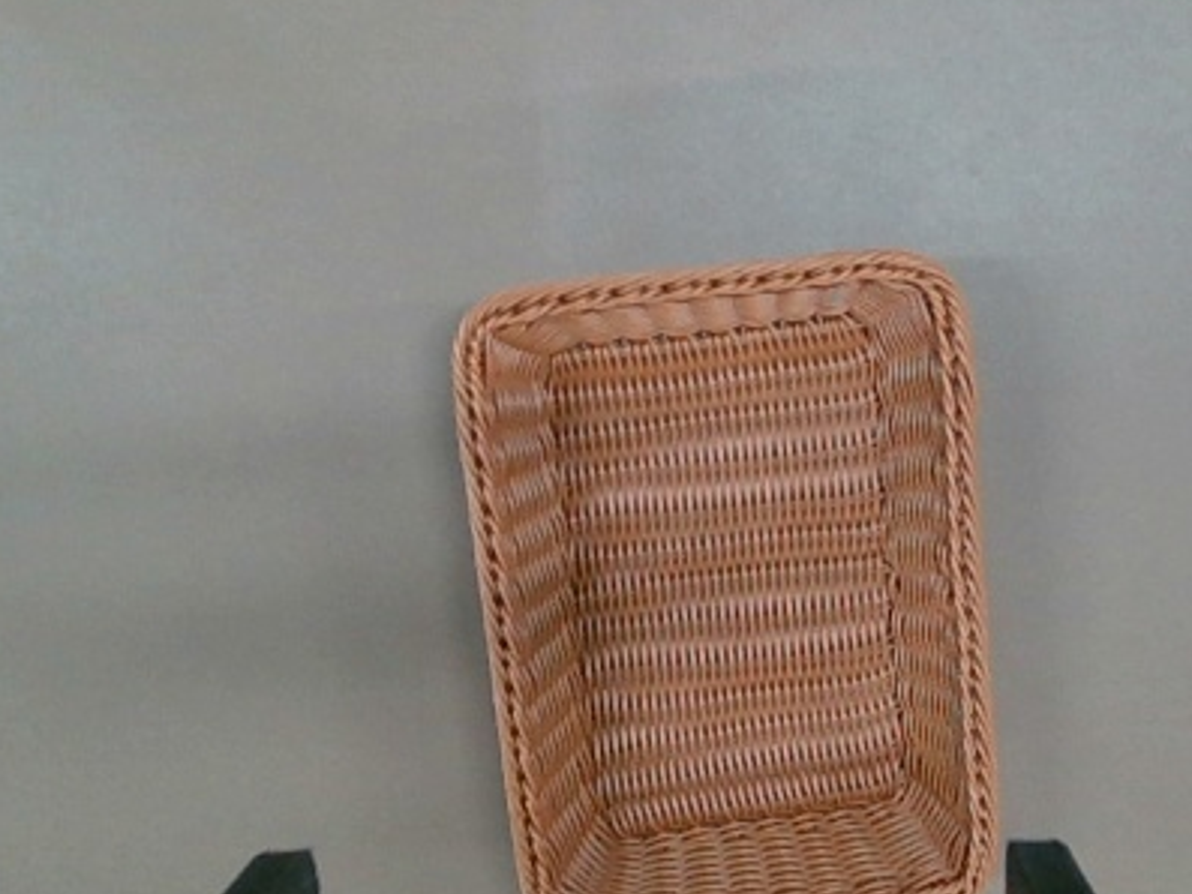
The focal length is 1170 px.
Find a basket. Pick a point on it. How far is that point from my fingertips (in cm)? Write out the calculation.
Where the fingertips would meet: pixel (666, 865), depth ≈ 16.4 cm
Basket: pixel (719, 460), depth ≈ 61.8 cm
Ahead = object depth - fingertip depth = 61.8 - 16.4 = 45.4 cm
Right of the fingertips ≈ -0.2 cm
Down from the fingertips ≈ -5.0 cm
Straight-line distance = sqrt(ahead^2 + right^2 + down^2) = sqrt(45.4^2 + (-0.2)^2 + (-5.0)^2) = 45.7 cm
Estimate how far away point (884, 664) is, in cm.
63.6
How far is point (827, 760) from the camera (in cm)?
64.4
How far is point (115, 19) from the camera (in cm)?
58.1
